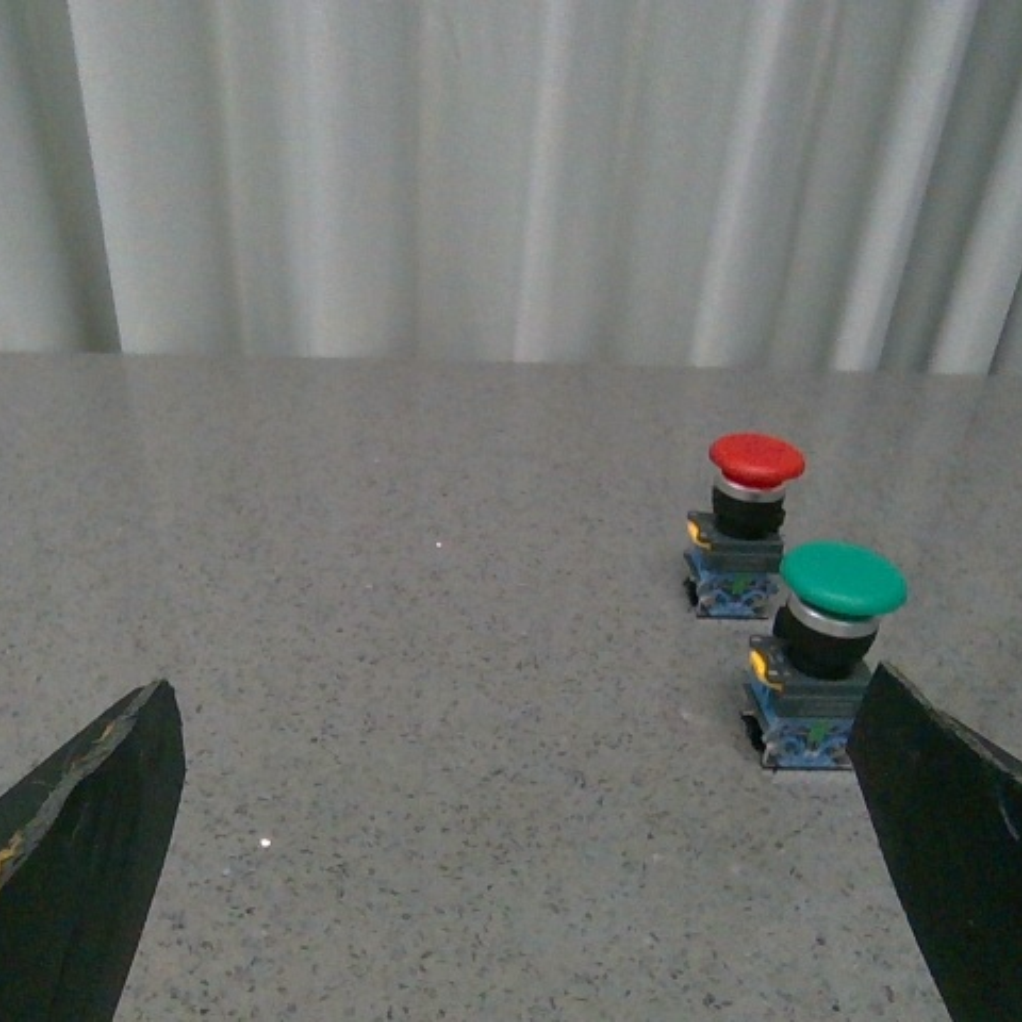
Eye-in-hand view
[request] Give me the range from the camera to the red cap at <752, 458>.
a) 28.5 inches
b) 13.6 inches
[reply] b
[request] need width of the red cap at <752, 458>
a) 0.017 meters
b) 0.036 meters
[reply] b
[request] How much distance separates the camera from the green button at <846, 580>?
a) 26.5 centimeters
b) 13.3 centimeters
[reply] a
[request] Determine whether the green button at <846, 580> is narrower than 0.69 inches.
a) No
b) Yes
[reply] a
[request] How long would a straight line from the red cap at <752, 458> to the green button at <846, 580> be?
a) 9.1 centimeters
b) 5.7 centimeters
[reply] a
